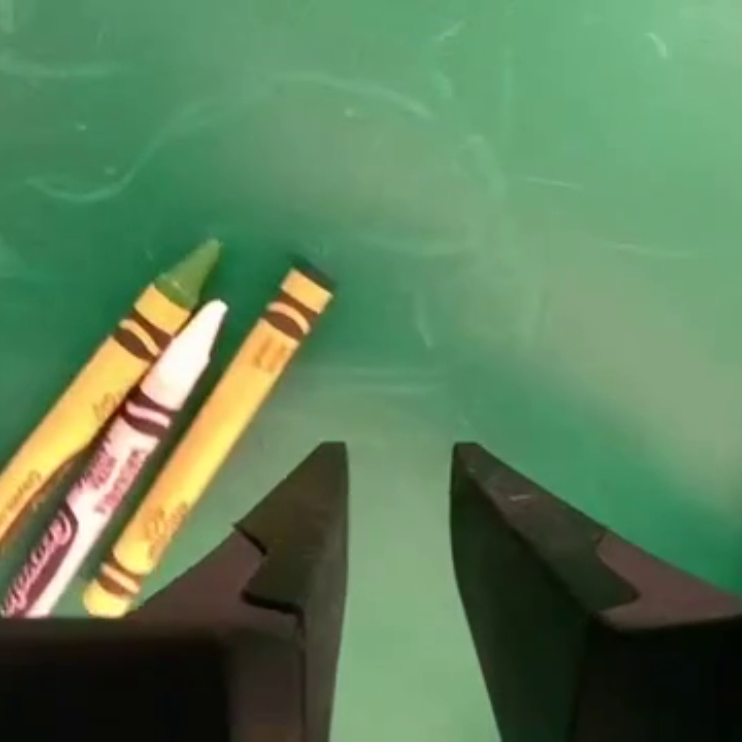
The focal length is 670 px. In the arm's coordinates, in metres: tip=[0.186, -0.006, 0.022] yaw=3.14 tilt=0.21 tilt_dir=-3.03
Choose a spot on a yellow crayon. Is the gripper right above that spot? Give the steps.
Yellow crayon: at (295, 308)
Where the gripper would land: (367, 403)
Gap right in the picture ≈ -0.015 m
Gap up in the picture ≈ 0.022 m
Picture right, in the arm's axes = (cos(yaw), sin(yaw)) = (cos(3.14), sin(3.14)) = (-1.000, 0.002)
Picture up, in the arm's axes = (-sin(yaw), cos(yaw)) = (-0.002, -1.000)
Move = gap right × picture right + gap up × picture up = -0.015 × (-1.000, 0.002) + 0.022 × (-0.002, -1.000) = (0.015, -0.022) m
New position = tip + move = (0.186, -0.006) + (0.015, -0.022) = (0.201, -0.028) m
Length of the move = √(0.015² + (-0.022)²) = 0.027 m
Lined up (within 0.02 m)? 0.027 ≥ 0.02, so no
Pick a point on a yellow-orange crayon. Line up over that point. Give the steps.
Yellow-orange crayon: at (66, 431)
Where the gripper would land: (367, 403)
Gap right in the picture ≈ -0.057 m
Gap up in the picture ≈ 0.003 m
Picture right, in the arm's axes = (cos(yaw), sin(yaw)) = (cos(3.14), sin(3.14)) = (-1.000, 0.002)
Picture up, in the arm's axes = (-sin(yaw), cos(yaw)) = (-0.002, -1.000)
Move = gap right × picture right + gap up × picture up = -0.057 × (-1.000, 0.002) + 0.003 × (-0.002, -1.000) = (0.057, -0.003) m
New position = tip + move = (0.186, -0.006) + (0.057, -0.003) = (0.243, -0.009) m
Length of the move = √(0.057² + (-0.003)²) = 0.057 m
Already lined up (within 0.02 m)? 0.057 ≥ 0.02, so no
